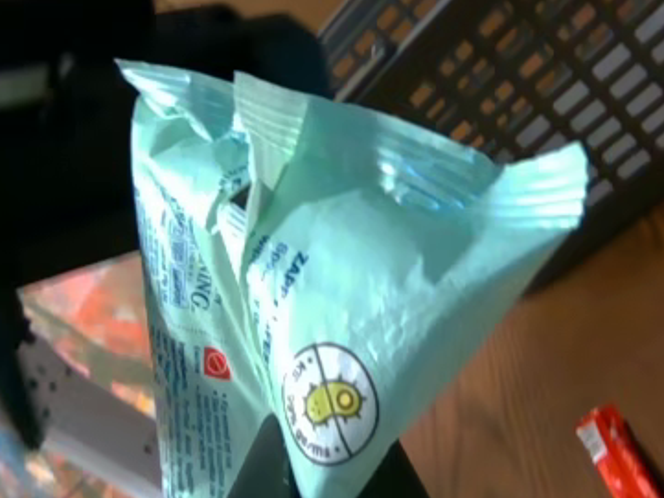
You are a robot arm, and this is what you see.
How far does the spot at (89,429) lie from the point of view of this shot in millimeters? 452 mm.
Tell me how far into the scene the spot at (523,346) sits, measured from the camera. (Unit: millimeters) 551 mm.
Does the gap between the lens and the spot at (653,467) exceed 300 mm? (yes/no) Yes.
